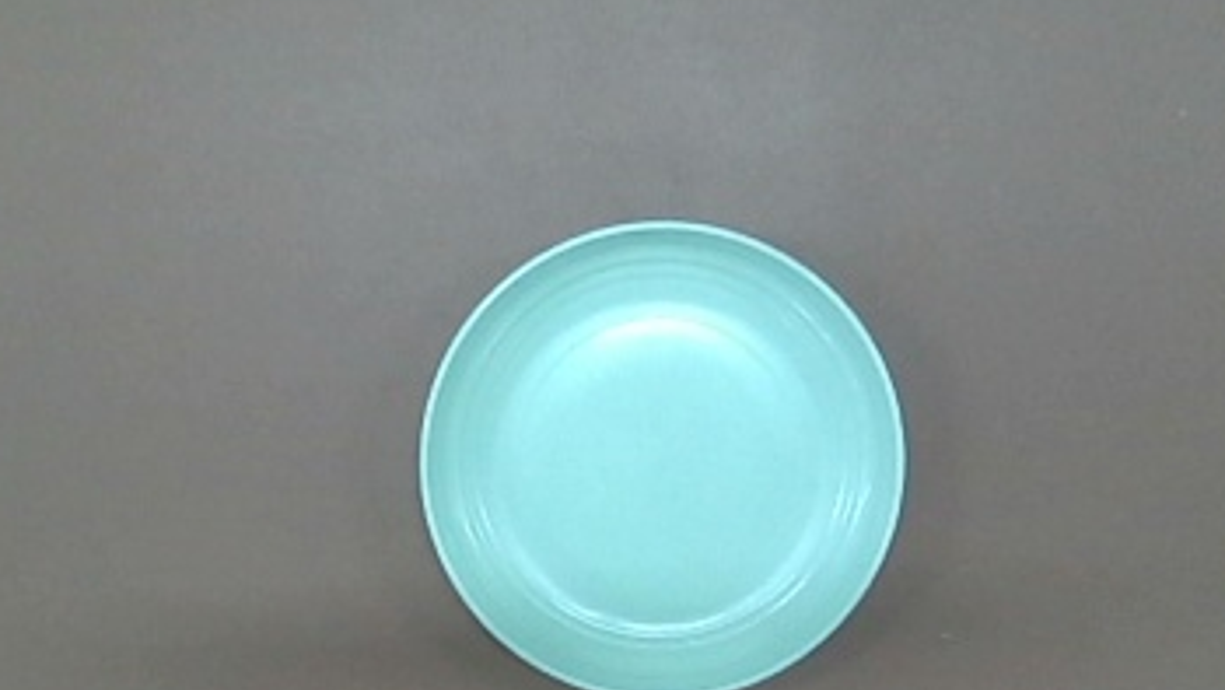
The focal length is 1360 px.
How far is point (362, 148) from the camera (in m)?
0.56
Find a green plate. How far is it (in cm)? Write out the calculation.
Position in the image: (663, 460)
Edges: (421, 460), (901, 460)
Span in the image = 901 - 421 = 480 px
Actual span ≈ 19.6 cm
Distance from the camera = focal length * actual span / span in the image = 1360 * 19.6 / 480 = 55.5 cm
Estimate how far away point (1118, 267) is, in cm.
56.6
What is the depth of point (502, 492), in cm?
56.8
